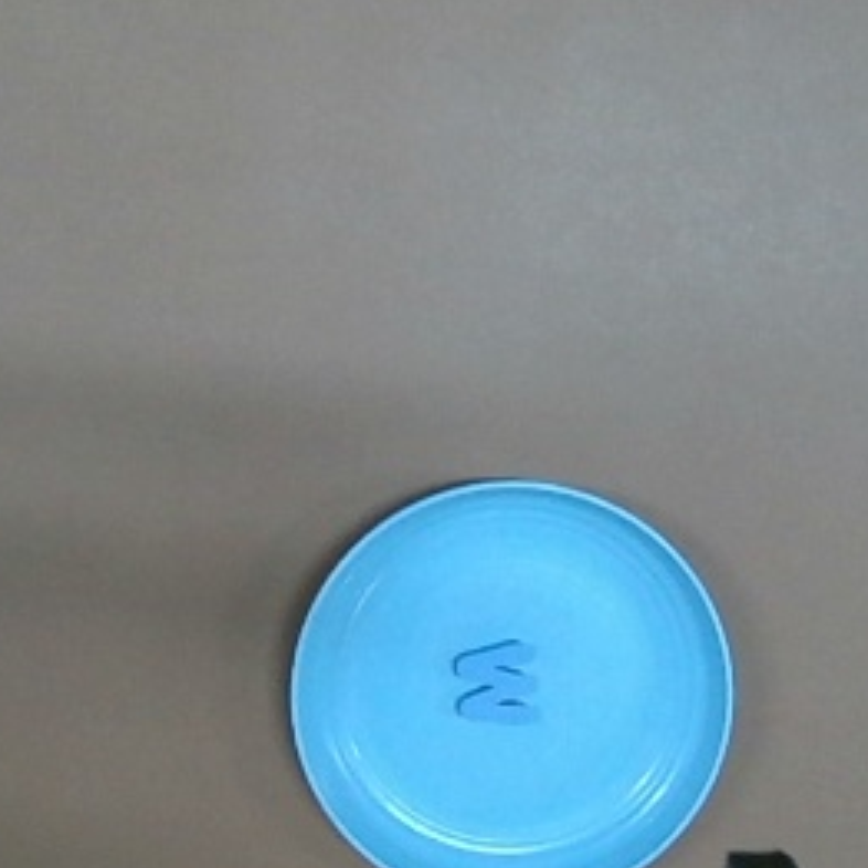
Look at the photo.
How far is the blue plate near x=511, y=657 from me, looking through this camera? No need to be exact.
59 cm
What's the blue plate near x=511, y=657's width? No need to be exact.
20 cm
